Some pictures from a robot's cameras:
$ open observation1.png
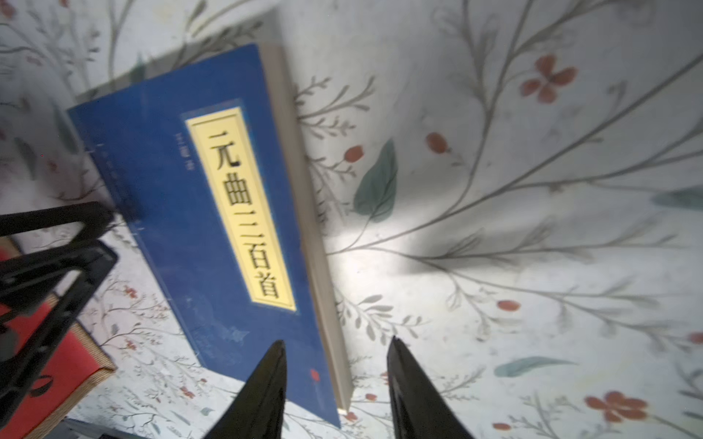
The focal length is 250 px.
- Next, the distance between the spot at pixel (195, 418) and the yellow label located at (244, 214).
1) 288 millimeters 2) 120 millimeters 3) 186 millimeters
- 1
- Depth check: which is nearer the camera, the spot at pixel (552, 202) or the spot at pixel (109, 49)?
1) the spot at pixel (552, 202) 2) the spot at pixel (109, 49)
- 1
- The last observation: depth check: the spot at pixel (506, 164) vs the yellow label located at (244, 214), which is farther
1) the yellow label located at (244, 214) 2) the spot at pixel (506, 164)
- 1
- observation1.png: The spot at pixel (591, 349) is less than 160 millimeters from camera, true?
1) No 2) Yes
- 2
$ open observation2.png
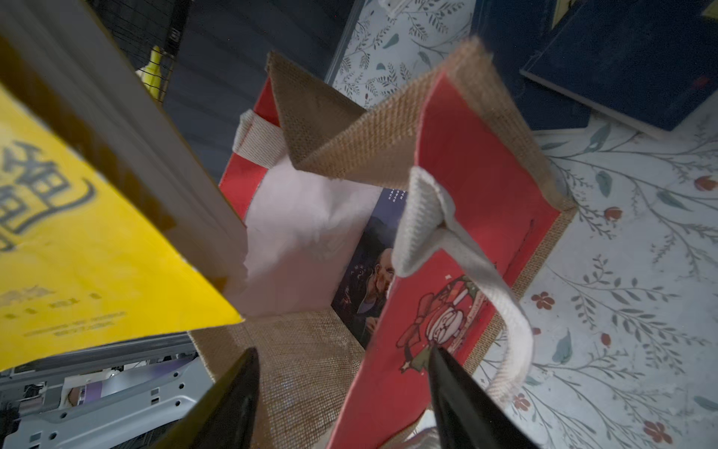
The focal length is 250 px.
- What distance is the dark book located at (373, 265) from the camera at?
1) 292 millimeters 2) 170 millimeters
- 1
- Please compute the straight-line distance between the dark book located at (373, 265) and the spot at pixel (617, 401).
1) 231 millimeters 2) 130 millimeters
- 1
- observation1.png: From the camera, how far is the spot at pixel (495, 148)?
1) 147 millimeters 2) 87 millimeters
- 2
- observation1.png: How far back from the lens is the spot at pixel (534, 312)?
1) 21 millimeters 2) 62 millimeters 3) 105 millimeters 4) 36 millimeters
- 3
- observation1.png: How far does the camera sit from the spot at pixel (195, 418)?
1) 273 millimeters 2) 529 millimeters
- 1
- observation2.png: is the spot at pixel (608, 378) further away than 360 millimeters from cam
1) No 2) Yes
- 1
